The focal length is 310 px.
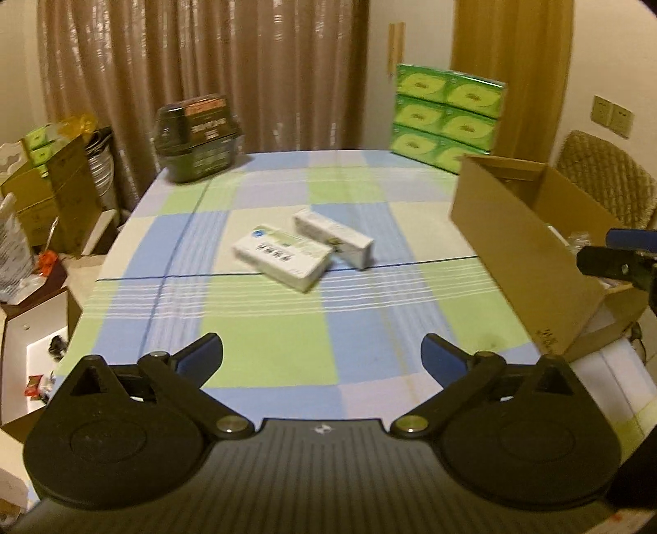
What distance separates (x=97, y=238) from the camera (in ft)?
3.285

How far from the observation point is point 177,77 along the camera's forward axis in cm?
112.7

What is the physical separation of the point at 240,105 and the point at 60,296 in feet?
3.900

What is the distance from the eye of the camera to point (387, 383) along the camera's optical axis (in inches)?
10.89

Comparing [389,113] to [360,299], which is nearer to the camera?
[360,299]

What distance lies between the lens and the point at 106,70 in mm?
1012

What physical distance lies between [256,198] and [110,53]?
4.493 feet

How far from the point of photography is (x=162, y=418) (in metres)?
0.056

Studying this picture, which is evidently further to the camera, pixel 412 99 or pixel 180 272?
pixel 412 99

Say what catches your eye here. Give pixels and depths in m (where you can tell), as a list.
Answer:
- quilted chair (608, 181)
- open cardboard box (526, 251): 0.313 m
- checked tablecloth (267, 329): 0.328 m

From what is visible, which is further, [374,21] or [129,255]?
[374,21]

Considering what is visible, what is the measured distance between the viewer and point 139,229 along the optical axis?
46.9 cm

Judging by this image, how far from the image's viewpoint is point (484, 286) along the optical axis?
0.384 m

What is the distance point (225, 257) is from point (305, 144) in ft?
4.164

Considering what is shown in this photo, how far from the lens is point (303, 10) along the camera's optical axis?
1.075 meters

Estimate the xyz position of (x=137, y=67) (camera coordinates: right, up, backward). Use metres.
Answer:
(-0.894, 0.941, -1.056)

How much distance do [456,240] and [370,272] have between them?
175 millimetres

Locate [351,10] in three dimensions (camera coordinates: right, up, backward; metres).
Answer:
(0.134, 1.188, -1.079)
